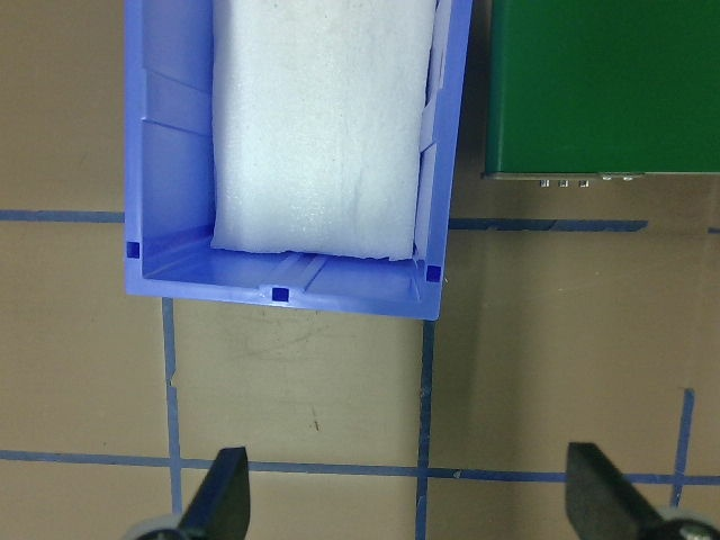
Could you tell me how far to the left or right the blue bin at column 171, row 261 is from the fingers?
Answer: My estimate is 15 centimetres to the left.
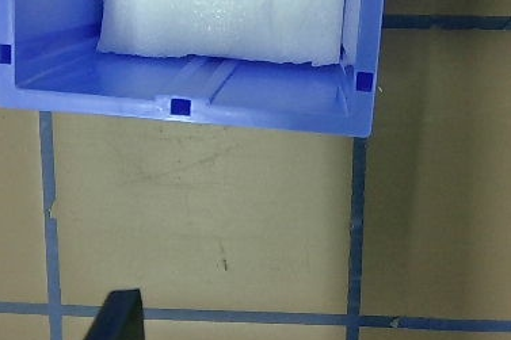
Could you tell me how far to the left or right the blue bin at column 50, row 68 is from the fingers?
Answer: My estimate is 15 centimetres to the left.
